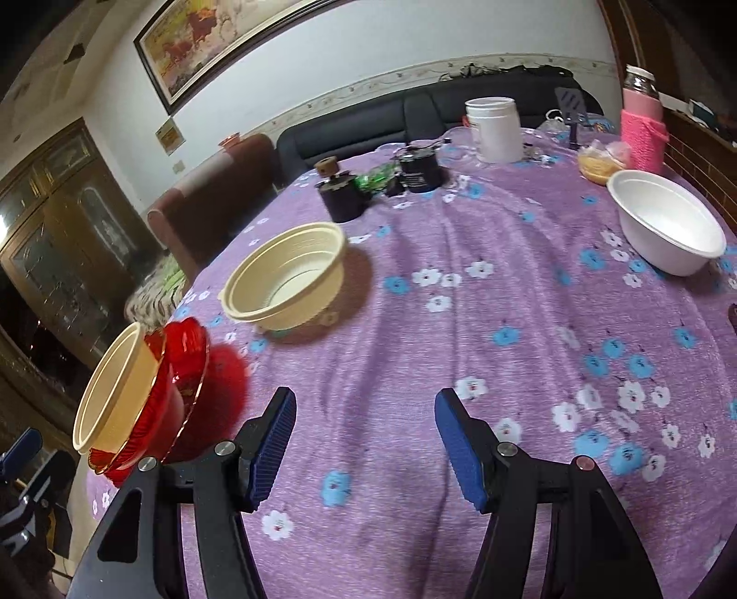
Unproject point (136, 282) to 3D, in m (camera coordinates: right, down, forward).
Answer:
(-2.548, -0.396, 2.380)

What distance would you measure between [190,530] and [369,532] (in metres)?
0.151

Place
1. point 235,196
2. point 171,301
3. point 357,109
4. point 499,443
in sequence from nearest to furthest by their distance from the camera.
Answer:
1. point 499,443
2. point 357,109
3. point 235,196
4. point 171,301

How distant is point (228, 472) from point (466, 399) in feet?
0.475

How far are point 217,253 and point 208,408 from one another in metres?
1.334

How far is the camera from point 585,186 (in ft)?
0.865

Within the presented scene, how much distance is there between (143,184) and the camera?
6.812 feet

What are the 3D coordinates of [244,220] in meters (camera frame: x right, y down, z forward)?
(-0.642, -0.523, 1.354)

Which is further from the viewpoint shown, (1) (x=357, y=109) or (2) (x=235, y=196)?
(2) (x=235, y=196)

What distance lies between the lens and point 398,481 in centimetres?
14.5

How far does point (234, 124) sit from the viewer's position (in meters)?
1.526

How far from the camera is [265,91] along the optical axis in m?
1.316

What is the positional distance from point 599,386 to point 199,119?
8.273 ft

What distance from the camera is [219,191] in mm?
1268

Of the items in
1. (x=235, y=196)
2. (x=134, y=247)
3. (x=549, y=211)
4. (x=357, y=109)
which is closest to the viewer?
(x=549, y=211)

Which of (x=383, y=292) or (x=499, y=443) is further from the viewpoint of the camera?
(x=383, y=292)

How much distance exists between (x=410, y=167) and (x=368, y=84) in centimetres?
140.5

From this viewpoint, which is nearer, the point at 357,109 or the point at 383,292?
the point at 383,292

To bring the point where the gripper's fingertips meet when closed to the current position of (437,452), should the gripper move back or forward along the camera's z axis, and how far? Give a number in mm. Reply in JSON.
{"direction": "forward", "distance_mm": 21}

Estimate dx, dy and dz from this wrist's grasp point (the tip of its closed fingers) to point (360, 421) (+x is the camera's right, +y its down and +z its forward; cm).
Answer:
(-0.4, 3.2, 5.1)

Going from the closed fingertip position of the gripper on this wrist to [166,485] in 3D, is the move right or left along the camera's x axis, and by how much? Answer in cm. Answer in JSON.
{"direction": "left", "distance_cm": 5.8}

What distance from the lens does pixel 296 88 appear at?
1.290 metres

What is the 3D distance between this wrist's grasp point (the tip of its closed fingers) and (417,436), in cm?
5.8

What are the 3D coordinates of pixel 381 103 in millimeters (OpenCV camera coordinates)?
(87, -1109, 1151)

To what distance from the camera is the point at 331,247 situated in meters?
0.306

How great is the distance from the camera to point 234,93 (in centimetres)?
132.7

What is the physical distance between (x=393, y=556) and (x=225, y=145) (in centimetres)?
195.7
